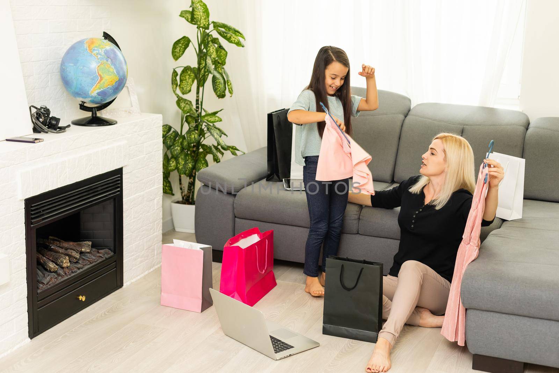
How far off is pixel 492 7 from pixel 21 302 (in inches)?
117

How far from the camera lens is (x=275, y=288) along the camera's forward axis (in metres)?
2.95

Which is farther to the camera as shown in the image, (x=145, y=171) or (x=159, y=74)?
(x=159, y=74)

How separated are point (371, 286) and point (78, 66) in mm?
1605

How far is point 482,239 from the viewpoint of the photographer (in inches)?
108

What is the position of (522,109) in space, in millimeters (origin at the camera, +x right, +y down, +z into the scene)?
(1470, -465, 3443)

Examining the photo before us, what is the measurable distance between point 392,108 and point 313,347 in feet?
5.48

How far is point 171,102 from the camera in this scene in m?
3.79

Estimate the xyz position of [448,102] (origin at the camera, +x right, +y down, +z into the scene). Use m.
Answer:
(1.07, -0.53, 3.60)

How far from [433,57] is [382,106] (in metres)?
0.46

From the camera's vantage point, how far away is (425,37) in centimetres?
356

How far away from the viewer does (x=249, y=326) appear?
2.29 meters

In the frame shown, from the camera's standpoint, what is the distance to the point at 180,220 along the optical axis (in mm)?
3793

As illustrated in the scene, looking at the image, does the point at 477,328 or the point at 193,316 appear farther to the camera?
the point at 193,316

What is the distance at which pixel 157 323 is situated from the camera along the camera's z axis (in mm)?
2562

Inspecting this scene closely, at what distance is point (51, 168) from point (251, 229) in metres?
1.00

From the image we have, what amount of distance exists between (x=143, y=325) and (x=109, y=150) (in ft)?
2.74

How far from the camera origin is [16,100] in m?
2.37

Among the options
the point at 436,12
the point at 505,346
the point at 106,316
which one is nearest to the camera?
the point at 505,346

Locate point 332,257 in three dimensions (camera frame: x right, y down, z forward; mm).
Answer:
(222, 300, 2398)

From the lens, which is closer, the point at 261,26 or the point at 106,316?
the point at 106,316

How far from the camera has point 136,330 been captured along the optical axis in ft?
8.17

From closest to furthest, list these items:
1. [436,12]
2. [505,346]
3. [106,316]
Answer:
1. [505,346]
2. [106,316]
3. [436,12]
